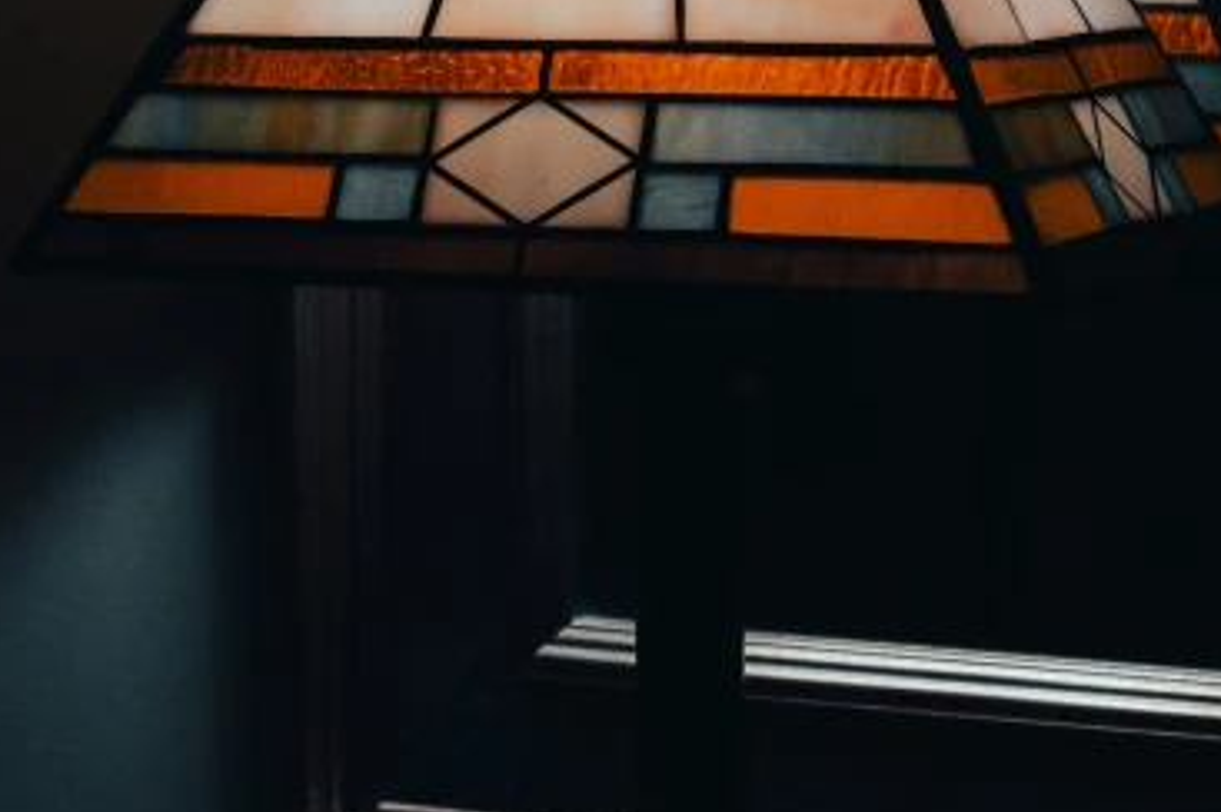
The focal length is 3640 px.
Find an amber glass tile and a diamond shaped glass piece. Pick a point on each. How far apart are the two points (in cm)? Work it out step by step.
Amber glass tile: at (753, 74), depth ≈ 112.4 cm
Diamond shaped glass piece: at (530, 161), depth ≈ 113.9 cm
Gap across the image ≈ 7.3 cm
Depth gap = 113.9 − 112.4 = 1.5 cm
Straight-line distance = √(gap across the image² + depth gap²) = √(7.3² + 1.5²) = 7.5 cm
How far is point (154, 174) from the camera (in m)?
1.182
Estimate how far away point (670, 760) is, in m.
1.315
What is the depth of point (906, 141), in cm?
109.6
